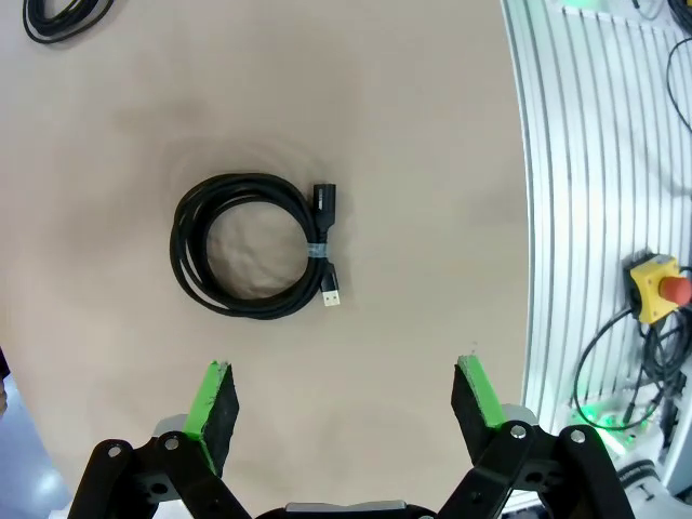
Camera distance of point (x=306, y=197)?
approximately 307 mm
Guess how far the emergency stop button located at (x=664, y=290) is from the lens.
approximately 408 mm
Quick one: point (x=648, y=38) or point (x=437, y=260), which is farther out from the camera?
point (x=648, y=38)
Please tell me the depth of point (x=571, y=448) as seen from the camera.
approximately 82 mm
What depth would a depth sensor at the camera report for point (x=643, y=497)?
approximately 361 mm
i need the depth for point (x=210, y=448)
approximately 104 mm
distance from point (x=571, y=448) to the emergency stop button located at (x=664, y=290)?
approximately 498 mm
